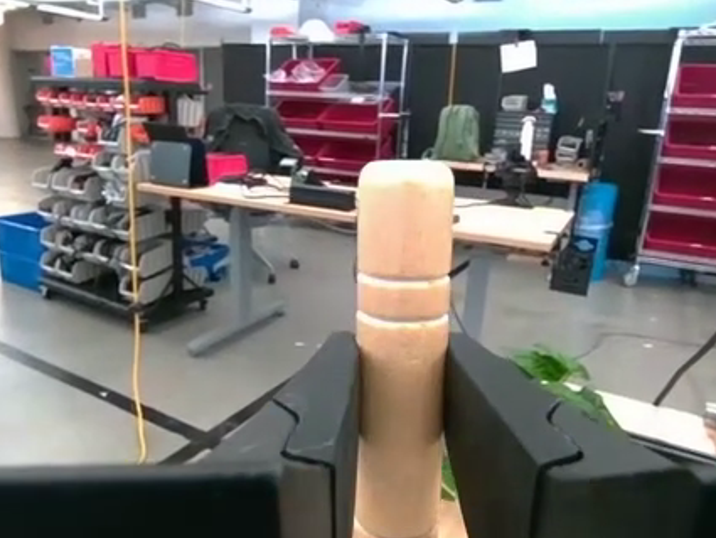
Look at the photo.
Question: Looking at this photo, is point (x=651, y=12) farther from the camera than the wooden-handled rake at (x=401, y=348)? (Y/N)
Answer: Y

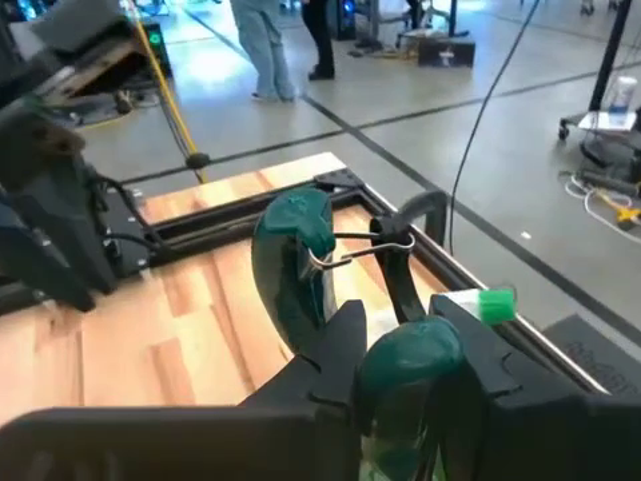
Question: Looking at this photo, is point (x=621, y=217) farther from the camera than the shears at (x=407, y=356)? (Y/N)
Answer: Y

